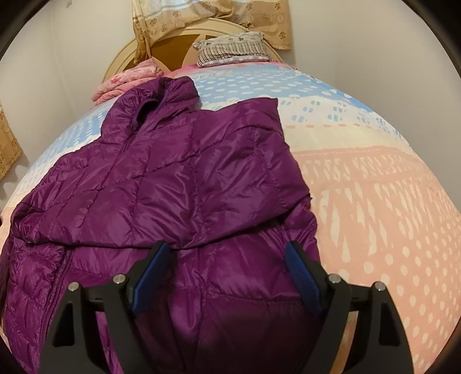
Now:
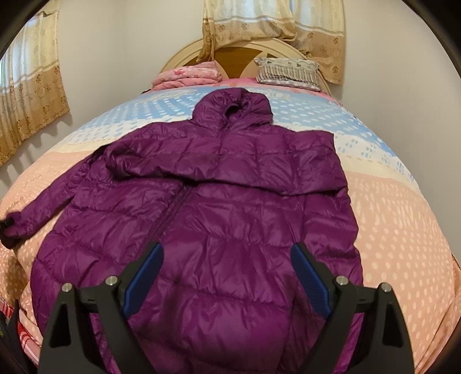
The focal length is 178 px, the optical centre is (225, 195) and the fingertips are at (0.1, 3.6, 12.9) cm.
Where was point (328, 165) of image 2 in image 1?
[259, 164]
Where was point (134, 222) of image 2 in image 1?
[34, 306]
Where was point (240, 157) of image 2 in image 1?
[117, 189]
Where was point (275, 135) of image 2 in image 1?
[188, 126]
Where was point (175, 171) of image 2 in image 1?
[51, 234]
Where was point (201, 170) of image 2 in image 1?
[68, 229]
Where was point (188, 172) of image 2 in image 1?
[60, 234]
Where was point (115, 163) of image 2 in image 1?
[18, 230]
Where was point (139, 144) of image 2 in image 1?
[38, 196]
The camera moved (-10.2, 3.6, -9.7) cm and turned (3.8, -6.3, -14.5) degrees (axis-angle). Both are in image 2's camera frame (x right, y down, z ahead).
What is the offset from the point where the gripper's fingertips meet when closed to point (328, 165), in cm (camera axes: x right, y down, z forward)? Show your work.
Same point in image 1: (259, 164)
Lens distortion: too large to triangulate
Depth by eye ≈ 22.3 cm
Right of the camera ≈ 14.8 cm
Down from the camera ≈ -4.4 cm
Offset = (right, down, depth) - fingertips = (14.8, -4.4, 22.3) - (0.1, 3.6, 12.9) = (14.7, -8.0, 9.4) cm
Between the fingers? no
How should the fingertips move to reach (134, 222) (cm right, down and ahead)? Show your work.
Same point in image 1: (34, 306)
Lens distortion: too large to triangulate
Depth by eye ≈ 17.5 cm
Right of the camera ≈ -10.0 cm
Down from the camera ≈ 3.0 cm
Offset = (right, down, depth) - fingertips = (-10.0, 3.0, 17.5) - (0.1, 3.6, 12.9) = (-10.1, -0.6, 4.6) cm
Between the fingers? no
